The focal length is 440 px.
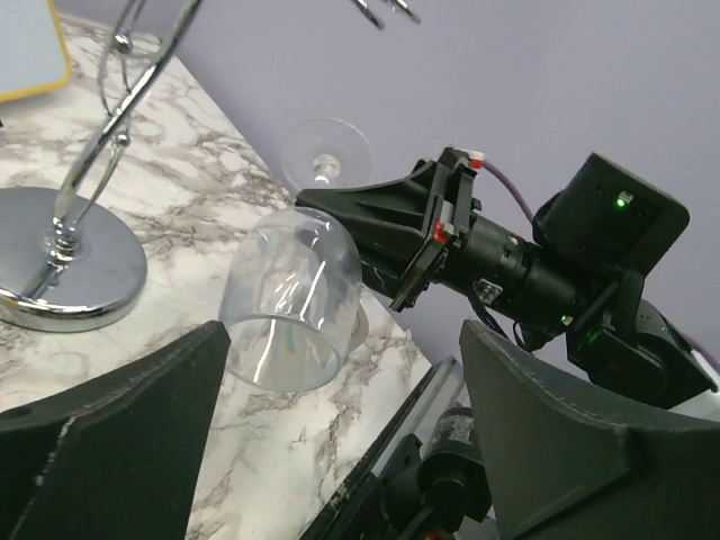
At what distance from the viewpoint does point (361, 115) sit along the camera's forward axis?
684 mm

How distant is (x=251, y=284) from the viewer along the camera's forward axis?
0.654 feet

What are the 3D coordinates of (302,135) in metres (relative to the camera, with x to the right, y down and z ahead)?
(-0.041, -0.094, 0.296)

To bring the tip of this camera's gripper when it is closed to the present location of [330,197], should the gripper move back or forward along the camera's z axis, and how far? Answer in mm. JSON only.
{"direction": "forward", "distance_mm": 128}

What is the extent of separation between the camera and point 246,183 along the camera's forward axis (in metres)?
0.66

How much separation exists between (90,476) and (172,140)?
0.61 m

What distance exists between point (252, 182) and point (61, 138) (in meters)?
0.25

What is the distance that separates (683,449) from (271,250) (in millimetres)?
186

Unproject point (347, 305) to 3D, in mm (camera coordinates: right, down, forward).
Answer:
(-8, 15, 219)

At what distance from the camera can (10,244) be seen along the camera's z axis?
34.3 cm

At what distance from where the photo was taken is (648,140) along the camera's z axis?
0.53 meters

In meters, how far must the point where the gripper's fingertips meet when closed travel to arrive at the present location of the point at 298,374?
0.07

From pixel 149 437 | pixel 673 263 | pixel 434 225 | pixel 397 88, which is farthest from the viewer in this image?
pixel 397 88

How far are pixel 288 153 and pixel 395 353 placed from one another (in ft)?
1.34

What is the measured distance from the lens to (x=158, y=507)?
10.0cm

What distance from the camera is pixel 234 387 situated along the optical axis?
1.397 ft

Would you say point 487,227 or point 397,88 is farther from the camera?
point 397,88

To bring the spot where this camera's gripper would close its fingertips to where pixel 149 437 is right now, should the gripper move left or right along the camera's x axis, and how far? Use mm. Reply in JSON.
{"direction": "left", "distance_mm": 40}

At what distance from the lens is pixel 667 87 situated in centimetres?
50.9

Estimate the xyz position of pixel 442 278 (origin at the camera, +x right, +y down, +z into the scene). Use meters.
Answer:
(0.054, 0.002, 0.304)

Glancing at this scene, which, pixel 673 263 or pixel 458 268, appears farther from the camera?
pixel 673 263

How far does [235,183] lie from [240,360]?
495mm

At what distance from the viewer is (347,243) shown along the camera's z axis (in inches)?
9.34

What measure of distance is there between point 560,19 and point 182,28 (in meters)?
0.46

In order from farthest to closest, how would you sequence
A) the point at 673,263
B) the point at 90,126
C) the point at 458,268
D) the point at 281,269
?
the point at 673,263
the point at 90,126
the point at 458,268
the point at 281,269

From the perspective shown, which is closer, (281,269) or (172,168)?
(281,269)

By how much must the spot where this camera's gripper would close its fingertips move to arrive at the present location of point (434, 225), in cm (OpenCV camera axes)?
(5.0, -4.9, 12.1)
